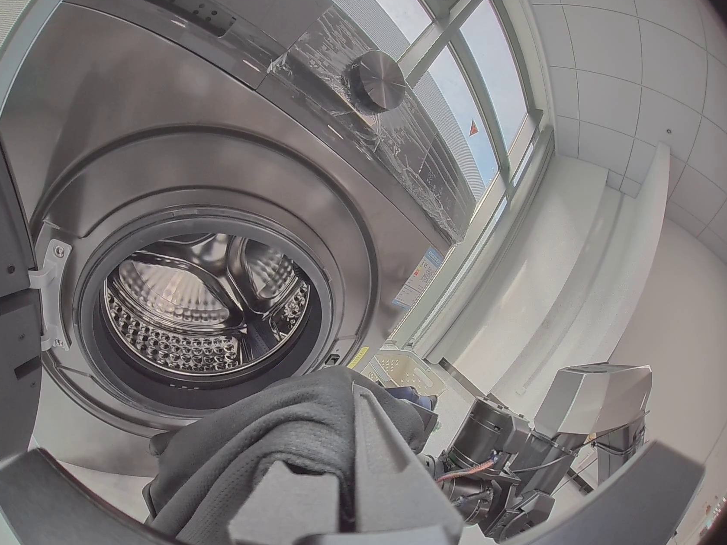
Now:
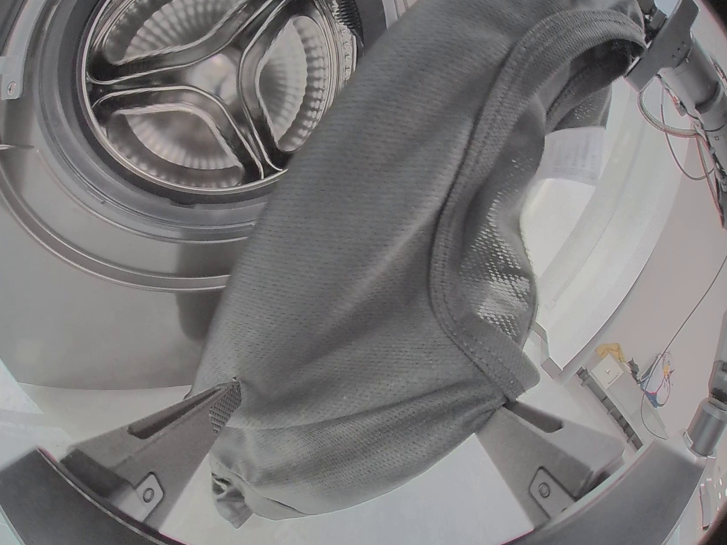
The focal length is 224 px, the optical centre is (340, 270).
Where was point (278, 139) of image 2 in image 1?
[258, 291]
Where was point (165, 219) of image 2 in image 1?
[178, 414]
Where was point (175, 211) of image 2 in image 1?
[184, 409]
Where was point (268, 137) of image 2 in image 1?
[250, 292]
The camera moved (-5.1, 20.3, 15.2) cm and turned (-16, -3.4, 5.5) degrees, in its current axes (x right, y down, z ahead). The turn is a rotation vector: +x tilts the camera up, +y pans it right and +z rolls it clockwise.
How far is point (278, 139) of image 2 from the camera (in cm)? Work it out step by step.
In image 1: (258, 291)
Lens distortion: too large to triangulate
Depth ~ 44.7 cm
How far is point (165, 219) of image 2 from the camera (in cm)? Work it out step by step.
In image 1: (178, 414)
Lens distortion: too large to triangulate
Depth ~ 16.7 cm
